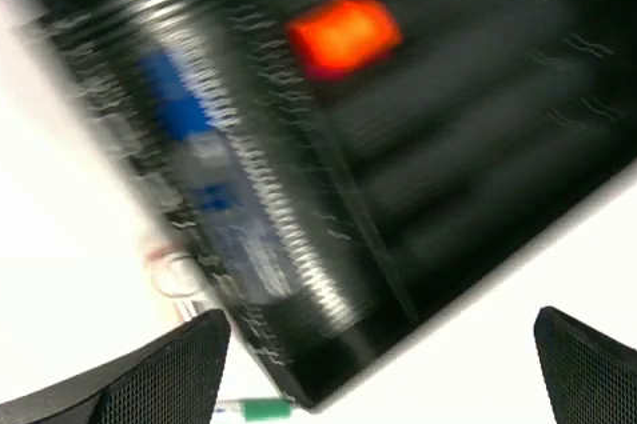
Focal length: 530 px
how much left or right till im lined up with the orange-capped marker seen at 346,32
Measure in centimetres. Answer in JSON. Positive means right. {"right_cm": -1.8}
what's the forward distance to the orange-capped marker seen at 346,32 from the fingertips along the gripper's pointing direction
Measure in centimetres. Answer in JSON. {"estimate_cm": 16.5}
